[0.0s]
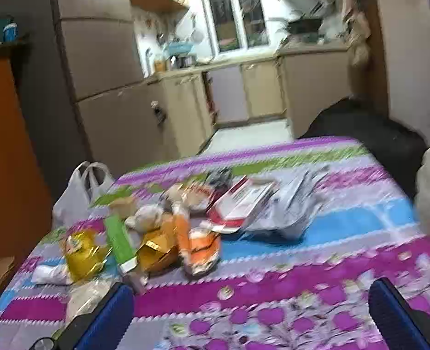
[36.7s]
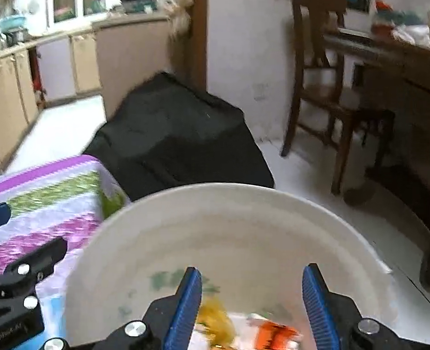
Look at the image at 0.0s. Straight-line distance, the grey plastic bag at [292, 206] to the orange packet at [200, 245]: 4.7 inches.
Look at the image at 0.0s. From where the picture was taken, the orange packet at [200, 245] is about 12.9 inches away.
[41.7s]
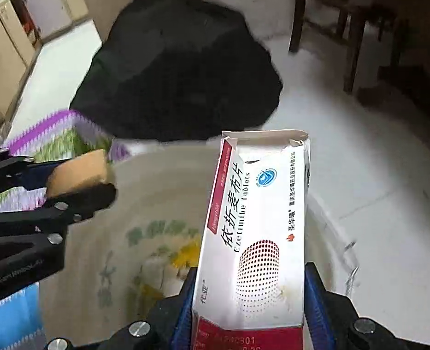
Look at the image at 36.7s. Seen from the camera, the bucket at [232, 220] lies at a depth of 11.6 inches.
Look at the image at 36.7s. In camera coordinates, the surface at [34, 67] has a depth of 98.0 inches.
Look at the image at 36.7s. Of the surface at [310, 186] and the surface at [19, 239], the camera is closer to the surface at [19, 239].
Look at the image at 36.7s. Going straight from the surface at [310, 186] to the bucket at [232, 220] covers 43.5 inches.
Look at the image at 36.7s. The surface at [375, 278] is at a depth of 7.1 inches.
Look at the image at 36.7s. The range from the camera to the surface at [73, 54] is 103.7 inches.
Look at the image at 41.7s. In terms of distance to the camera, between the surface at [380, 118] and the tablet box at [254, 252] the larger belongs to the surface at [380, 118].
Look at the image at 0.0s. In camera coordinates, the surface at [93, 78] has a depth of 42.4 inches.
